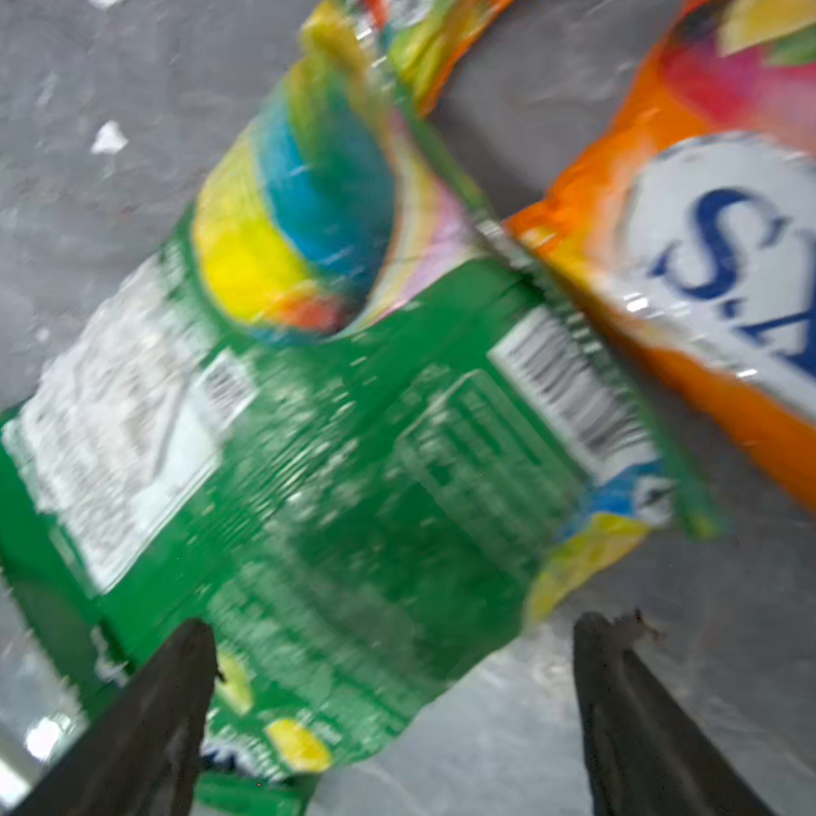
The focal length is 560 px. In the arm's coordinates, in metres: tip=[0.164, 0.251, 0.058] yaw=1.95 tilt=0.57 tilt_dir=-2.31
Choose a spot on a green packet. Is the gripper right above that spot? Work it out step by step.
Green packet: at (329, 458)
Where the gripper would land: (408, 602)
Offset right in the image ≈ -0.014 m
Offset up in the image ≈ 0.028 m
Image right, in the arm's axes = (cos(yaw), sin(yaw)) = (cos(1.95), sin(1.95)) = (-0.370, 0.929)
Image up, in the arm's axes = (-sin(yaw), cos(yaw)) = (-0.929, -0.370)
Move = offset right * image right + offset up * image up = -0.014 * (-0.370, 0.929) + 0.028 * (-0.929, -0.370) = (-0.021, -0.023) m
Goal = tip + move = (0.164, 0.251) + (-0.021, -0.023) = (0.143, 0.228) m
Distance to move = sqrt((-0.021)^2 + (-0.023)^2) = 0.031 m
Lined up (within 0.02 m)? 0.031 >= 0.02, so no
